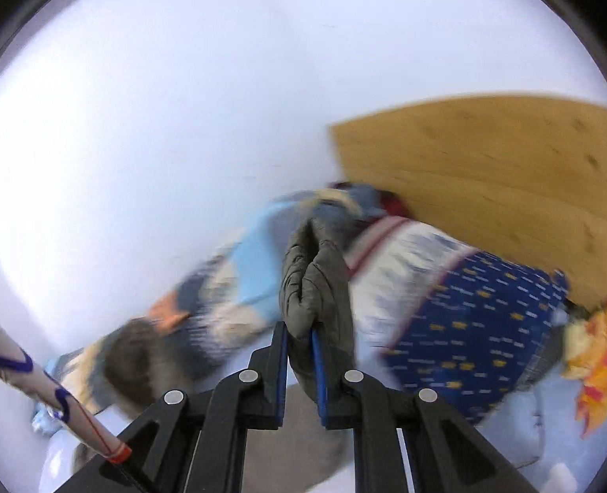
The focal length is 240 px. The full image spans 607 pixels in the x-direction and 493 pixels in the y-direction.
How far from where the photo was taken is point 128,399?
38.3 cm

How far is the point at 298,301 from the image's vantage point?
0.112 metres

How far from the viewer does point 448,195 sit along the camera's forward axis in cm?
56.2

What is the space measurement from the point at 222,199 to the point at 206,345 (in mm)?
623

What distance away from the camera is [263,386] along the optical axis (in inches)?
2.81

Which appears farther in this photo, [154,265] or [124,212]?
[154,265]

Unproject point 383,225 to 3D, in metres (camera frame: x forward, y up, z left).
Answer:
(0.628, 0.060, -0.213)

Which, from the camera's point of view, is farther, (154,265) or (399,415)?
(154,265)

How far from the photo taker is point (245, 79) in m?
0.853

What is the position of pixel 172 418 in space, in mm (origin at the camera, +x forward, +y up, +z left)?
(48, -48, 37)

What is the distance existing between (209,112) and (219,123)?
0.067 metres

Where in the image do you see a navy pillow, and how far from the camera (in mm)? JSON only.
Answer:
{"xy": [477, 328], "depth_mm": 288}

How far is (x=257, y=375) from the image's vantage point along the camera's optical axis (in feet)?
0.238

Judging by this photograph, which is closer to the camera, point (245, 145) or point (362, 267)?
point (362, 267)

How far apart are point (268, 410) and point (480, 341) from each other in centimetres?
36.4

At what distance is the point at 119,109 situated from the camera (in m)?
0.683

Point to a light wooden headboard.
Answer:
[497,171]

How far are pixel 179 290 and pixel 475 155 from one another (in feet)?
3.023

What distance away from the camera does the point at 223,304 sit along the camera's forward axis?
60.8 cm
